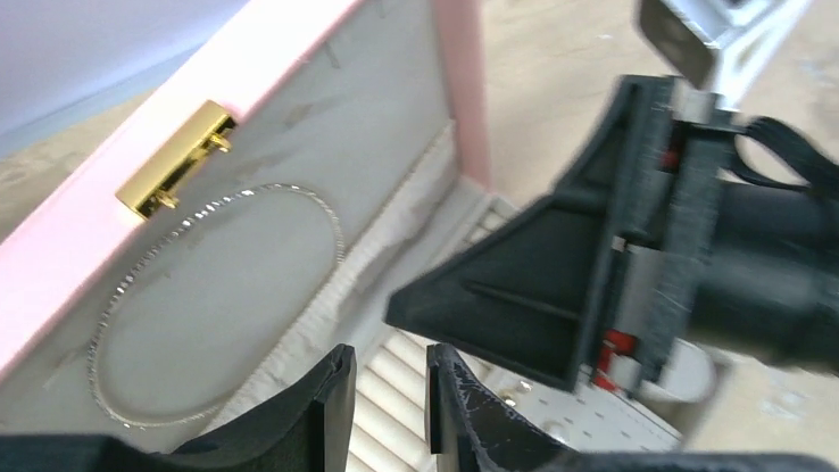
What's the sideways correction so the jaws line up with the lid @ column 142, row 303?
A. left by 0.081 meters
B. right by 0.081 meters
A
